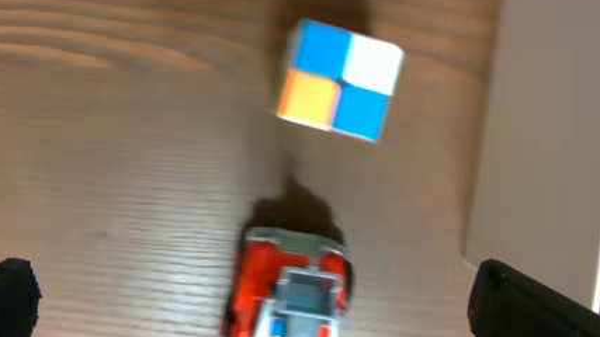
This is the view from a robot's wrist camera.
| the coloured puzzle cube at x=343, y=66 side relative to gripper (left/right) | right |
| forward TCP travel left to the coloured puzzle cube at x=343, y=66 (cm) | 14.5 |
